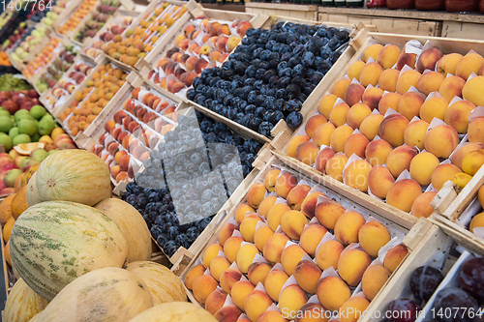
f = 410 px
> How far is the point at [427, 275] from where the picture was taken?
0.703 m
> How far is the melon near [64, 245] from where the picture was taken?
0.798 m
> How far is the point at [366, 108] from where the picture was taken?
1.044 m
> How far is the peach near [404, 193] from where the picture was taken?
0.842 m
> How far is the point at [325, 163] from where the picture was taken?
1.033 m
> How far is the point at [367, 75] from where the picture was taken?
1.097 m
> Find the distance between the peach near [404, 193] and the point at [325, 163].
0.234 m
